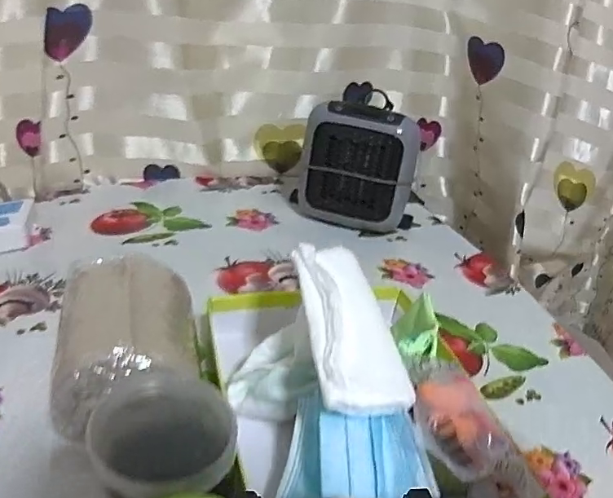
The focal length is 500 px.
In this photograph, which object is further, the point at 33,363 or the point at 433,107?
the point at 433,107

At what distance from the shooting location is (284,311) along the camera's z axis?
370 millimetres

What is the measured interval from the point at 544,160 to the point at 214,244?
424mm

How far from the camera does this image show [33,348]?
1.076ft

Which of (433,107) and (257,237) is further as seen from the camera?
(433,107)

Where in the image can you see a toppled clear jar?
(122, 344)

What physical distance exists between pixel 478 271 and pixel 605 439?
23.3 centimetres

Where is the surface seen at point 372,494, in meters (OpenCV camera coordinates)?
(0.029, 0.106, 0.199)

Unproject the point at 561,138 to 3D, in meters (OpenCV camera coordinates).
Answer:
(0.355, -0.176, 0.645)

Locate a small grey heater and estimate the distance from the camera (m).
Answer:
(359,165), 0.519 m

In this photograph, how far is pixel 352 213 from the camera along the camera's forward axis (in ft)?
1.779

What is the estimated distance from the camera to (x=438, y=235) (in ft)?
1.899

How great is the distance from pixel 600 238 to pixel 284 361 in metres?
0.849

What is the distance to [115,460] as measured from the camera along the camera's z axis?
188 mm

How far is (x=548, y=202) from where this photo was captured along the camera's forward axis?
0.682 meters

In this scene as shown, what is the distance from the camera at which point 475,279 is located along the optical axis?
1.616ft

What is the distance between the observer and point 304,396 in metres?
0.258

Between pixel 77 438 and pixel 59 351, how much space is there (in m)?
0.051

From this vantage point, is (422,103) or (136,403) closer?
(136,403)
